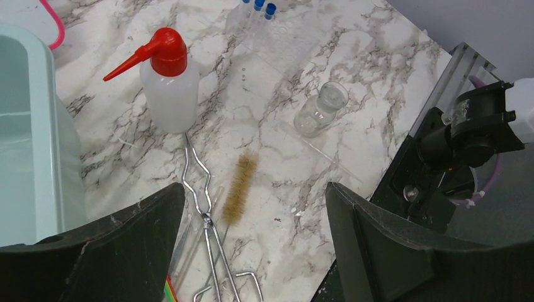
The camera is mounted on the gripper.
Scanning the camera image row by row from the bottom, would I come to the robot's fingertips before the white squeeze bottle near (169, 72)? yep
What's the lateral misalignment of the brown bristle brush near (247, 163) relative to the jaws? 2 centimetres left
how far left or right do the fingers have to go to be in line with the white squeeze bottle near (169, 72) 9 centimetres left
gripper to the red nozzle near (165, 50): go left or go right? left
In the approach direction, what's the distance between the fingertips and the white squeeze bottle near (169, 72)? around 14 centimetres
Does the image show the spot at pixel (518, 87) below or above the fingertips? above
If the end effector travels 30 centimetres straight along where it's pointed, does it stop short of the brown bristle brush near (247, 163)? nope
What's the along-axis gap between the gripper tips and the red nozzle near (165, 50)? around 14 centimetres
